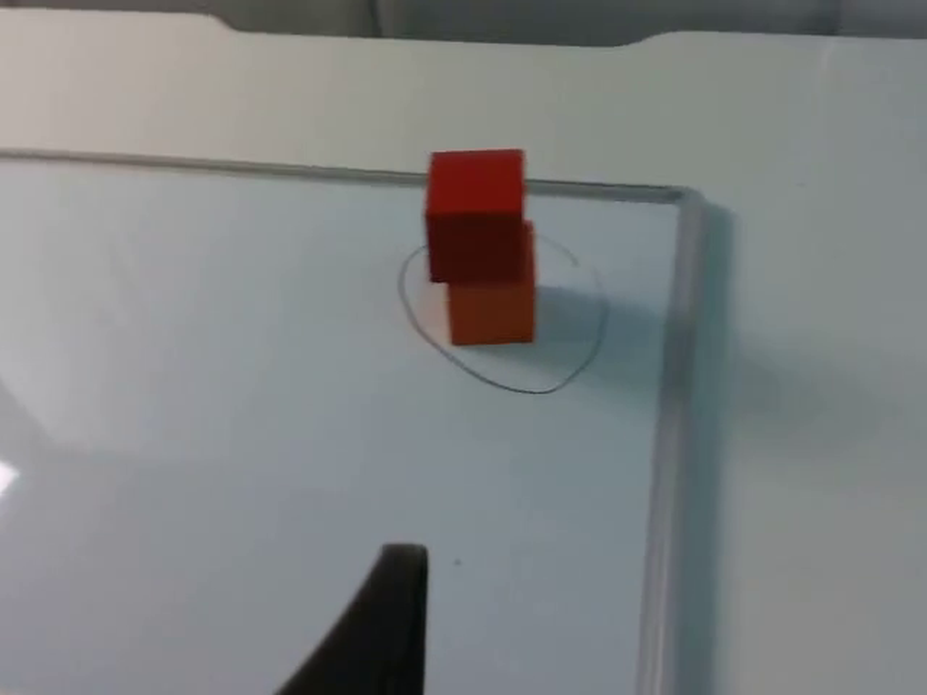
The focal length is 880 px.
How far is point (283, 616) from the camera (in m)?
0.41
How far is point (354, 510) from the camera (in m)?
0.44
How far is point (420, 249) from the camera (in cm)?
56.8
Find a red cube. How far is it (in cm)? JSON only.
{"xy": [474, 201], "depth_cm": 43.3}
